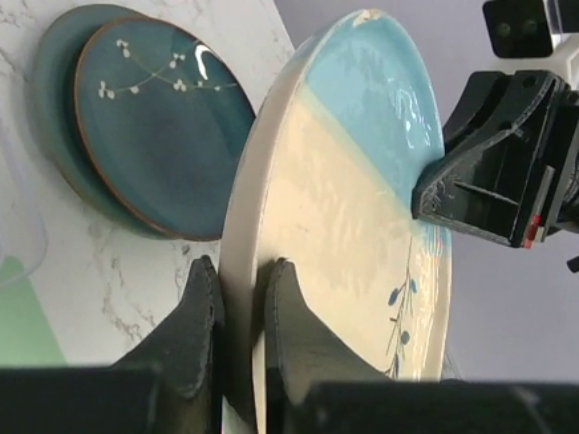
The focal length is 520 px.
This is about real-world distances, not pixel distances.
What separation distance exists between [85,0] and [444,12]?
46.9 centimetres

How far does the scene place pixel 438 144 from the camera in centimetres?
28.2

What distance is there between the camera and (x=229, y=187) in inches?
20.20

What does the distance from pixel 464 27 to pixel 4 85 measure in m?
0.573

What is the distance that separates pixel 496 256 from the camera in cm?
79.1

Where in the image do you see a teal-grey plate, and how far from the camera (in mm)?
(51, 88), 382 mm

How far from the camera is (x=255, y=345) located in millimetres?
86

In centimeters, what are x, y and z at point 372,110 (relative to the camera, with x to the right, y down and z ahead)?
(3.5, -4.6, 22.7)

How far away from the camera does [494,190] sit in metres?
0.310

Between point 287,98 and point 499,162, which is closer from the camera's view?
point 287,98

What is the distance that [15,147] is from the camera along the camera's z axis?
0.372 metres

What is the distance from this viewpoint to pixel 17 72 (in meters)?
0.389

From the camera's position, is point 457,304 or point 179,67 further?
point 457,304

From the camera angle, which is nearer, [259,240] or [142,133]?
[259,240]

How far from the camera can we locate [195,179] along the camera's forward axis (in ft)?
1.597

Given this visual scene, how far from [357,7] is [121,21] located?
41.5 centimetres

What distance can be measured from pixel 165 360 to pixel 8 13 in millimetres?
417

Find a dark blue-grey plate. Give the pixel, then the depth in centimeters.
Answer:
(166, 126), 47.9 centimeters

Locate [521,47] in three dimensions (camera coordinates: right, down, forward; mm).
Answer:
(143, -106, 329)
